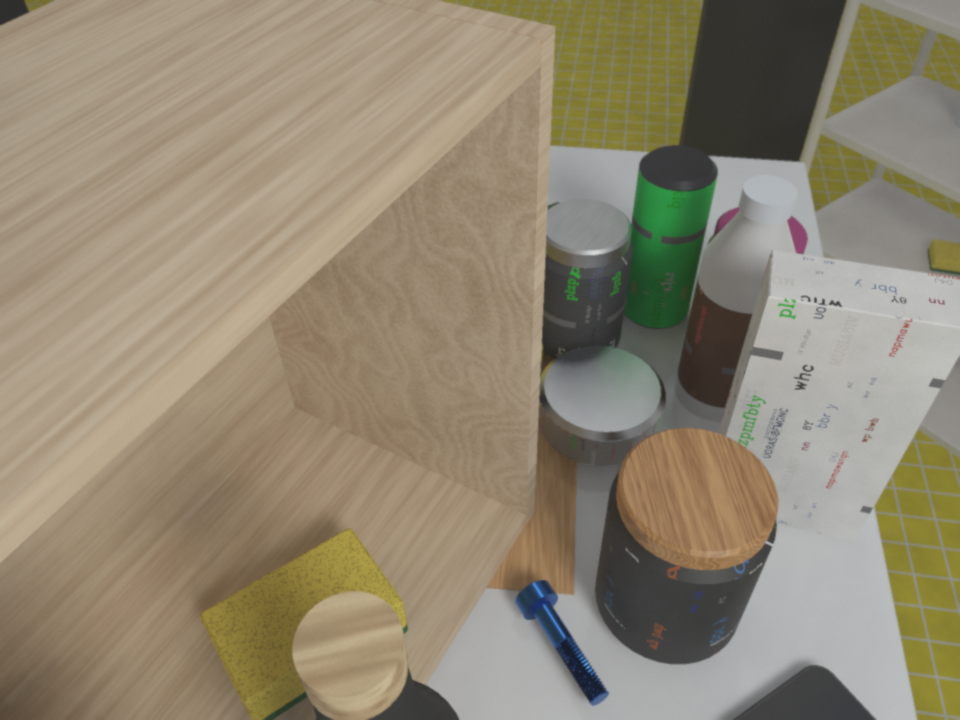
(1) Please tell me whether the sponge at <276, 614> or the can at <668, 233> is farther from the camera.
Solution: the can
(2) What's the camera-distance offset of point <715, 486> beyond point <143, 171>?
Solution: 16 centimeters
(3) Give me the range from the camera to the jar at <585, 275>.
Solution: 55 centimeters
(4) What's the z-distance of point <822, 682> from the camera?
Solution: 44 centimeters
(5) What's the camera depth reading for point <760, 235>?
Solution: 47 centimeters
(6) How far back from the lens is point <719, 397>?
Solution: 55 centimeters
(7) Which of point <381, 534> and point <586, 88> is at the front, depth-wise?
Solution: point <381, 534>
